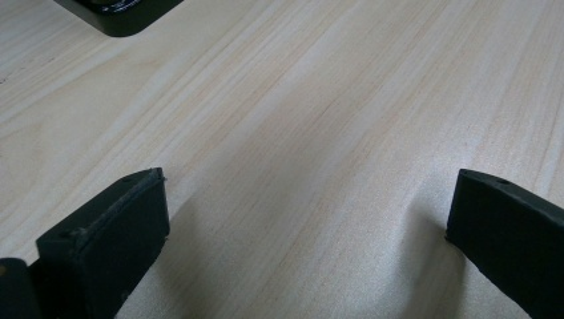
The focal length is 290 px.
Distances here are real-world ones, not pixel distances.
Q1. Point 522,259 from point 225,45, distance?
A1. 13.5 cm.

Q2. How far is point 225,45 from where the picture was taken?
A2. 13.9 cm.

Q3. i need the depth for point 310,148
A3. 11.6 cm.

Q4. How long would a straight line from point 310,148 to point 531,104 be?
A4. 10.0 cm.

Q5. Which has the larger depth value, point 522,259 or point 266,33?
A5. Point 266,33.

